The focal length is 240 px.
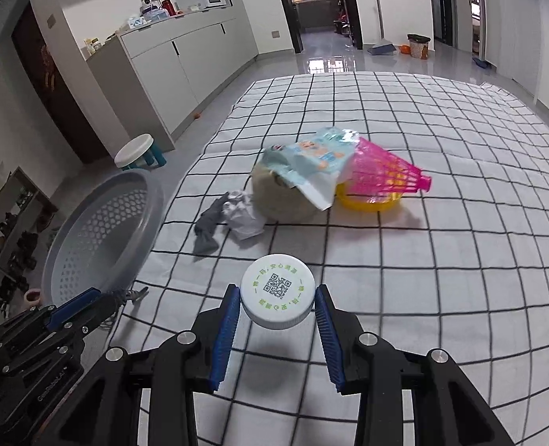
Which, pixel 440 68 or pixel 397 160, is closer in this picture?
pixel 397 160

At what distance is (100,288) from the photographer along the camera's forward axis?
198 millimetres

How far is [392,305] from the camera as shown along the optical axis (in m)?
0.15

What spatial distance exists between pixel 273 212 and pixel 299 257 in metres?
0.04

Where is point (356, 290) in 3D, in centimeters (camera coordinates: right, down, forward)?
(6.1, 5.0, 16.9)

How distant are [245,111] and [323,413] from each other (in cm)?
44.0

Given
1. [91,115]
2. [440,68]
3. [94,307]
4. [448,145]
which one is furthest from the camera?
[440,68]

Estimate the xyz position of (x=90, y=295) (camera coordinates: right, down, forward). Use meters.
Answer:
(-0.152, 0.057, 0.151)

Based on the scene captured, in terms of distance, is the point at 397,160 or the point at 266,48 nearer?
the point at 397,160

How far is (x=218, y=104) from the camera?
67.39 inches

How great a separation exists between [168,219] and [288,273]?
199 millimetres

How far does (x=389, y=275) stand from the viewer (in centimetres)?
17.0

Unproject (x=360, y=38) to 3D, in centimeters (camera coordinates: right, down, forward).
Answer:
(100.0, -219.3, 212.1)

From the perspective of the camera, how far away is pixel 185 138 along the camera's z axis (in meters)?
1.45

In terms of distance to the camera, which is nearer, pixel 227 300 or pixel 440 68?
pixel 227 300

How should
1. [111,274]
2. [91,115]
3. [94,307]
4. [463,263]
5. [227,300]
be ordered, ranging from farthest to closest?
[91,115]
[111,274]
[463,263]
[94,307]
[227,300]

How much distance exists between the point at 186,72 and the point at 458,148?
1727 mm

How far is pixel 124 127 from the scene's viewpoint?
1.29 m

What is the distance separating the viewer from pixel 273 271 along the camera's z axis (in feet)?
0.40

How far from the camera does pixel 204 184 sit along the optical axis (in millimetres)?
291

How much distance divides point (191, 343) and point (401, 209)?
8.10 inches

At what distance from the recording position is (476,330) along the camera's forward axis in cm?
11.9

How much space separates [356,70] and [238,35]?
1.31 metres
